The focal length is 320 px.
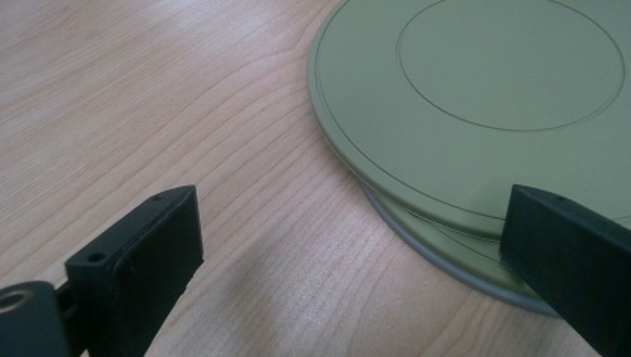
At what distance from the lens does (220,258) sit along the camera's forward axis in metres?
0.116

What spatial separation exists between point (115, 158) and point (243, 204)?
0.068 metres

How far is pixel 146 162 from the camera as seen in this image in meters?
0.142

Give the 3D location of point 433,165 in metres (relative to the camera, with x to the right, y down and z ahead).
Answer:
(0.036, -0.004, 0.097)

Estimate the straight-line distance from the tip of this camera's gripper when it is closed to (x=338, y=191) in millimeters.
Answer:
12

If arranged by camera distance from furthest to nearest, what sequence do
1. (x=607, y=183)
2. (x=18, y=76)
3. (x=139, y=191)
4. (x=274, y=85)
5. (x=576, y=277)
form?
1. (x=18, y=76)
2. (x=274, y=85)
3. (x=139, y=191)
4. (x=607, y=183)
5. (x=576, y=277)

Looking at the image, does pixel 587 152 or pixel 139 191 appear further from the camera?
pixel 139 191

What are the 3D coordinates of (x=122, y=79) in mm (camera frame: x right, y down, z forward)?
(-103, -53, 173)

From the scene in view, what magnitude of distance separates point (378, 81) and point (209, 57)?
0.332 feet

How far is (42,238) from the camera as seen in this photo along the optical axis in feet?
0.421

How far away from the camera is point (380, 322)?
10.0 centimetres

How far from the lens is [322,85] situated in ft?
0.406

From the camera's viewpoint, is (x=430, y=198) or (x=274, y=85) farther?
(x=274, y=85)

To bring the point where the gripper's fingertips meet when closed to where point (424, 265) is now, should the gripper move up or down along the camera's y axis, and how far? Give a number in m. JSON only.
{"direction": "down", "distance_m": 0.023}

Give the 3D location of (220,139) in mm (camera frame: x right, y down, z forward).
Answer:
(-42, -17, 144)

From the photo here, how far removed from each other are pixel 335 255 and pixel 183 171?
0.243ft

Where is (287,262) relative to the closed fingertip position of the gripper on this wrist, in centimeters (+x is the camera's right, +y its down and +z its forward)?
(-2.0, 2.3, 0.0)

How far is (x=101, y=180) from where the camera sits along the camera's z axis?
140 millimetres

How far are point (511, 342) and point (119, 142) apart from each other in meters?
0.172

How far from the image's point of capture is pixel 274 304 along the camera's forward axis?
106mm

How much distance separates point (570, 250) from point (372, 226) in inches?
2.31

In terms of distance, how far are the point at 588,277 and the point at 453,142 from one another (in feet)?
0.163

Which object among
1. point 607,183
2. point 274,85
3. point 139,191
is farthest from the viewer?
point 274,85

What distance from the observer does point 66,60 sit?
0.616 feet

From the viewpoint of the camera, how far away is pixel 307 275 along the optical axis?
0.110 metres

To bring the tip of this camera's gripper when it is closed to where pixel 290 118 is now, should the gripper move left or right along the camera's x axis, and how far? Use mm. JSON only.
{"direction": "left", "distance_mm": 21}

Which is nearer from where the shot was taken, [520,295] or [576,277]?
[576,277]
